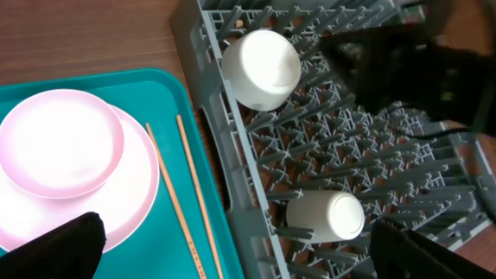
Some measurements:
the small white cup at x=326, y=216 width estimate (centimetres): 6.3
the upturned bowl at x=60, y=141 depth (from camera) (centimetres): 33.6
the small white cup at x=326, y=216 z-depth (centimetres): 33.5
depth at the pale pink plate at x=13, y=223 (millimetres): 299
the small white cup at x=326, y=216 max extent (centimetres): 10.4
